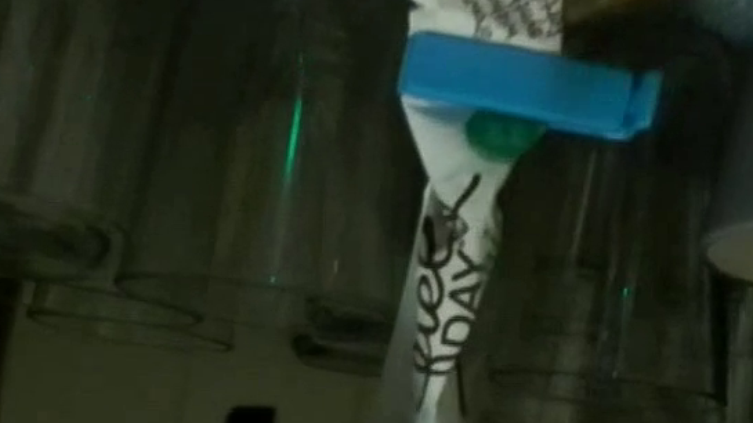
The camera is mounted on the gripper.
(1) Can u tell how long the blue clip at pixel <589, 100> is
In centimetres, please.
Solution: 5.5 centimetres, roughly.
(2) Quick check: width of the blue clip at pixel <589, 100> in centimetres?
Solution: About 1.6 centimetres.
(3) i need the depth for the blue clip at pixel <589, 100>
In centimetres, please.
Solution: The blue clip at pixel <589, 100> sits about 22.2 centimetres away.
